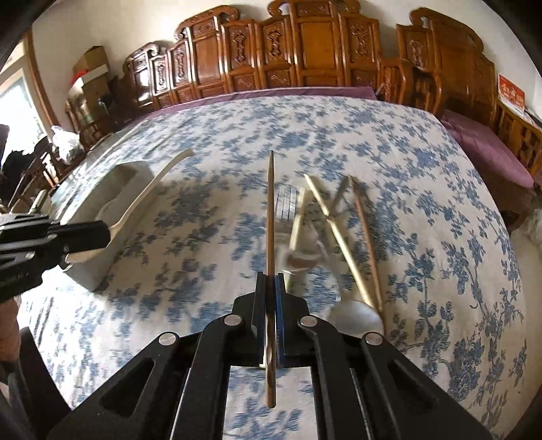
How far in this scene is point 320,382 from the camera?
0.049m

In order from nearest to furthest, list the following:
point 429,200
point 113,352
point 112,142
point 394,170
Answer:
point 113,352 < point 429,200 < point 394,170 < point 112,142

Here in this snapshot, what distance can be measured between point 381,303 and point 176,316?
18.0 cm

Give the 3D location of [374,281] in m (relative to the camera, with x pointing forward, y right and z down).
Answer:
(0.159, 0.089, 0.046)

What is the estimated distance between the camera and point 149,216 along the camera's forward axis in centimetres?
26.5

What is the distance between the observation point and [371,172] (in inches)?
9.82

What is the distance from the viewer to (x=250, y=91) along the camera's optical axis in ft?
3.311

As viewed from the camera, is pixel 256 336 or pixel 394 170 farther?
pixel 394 170

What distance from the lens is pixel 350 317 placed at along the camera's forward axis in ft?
0.476

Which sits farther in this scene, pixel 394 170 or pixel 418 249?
pixel 394 170

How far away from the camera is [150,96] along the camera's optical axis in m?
1.260

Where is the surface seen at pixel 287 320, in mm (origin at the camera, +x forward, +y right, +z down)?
(81, 7, 38)

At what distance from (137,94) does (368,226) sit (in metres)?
2.055

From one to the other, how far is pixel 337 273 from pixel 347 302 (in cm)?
2.8

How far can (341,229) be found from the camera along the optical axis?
20.0 centimetres

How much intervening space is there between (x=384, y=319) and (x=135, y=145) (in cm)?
70.3

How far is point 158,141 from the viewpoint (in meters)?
0.456

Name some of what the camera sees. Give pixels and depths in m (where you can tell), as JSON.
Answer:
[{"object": "brown chopstick", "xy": [270, 202]}, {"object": "floral tablecloth", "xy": [423, 237], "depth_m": 0.176}]
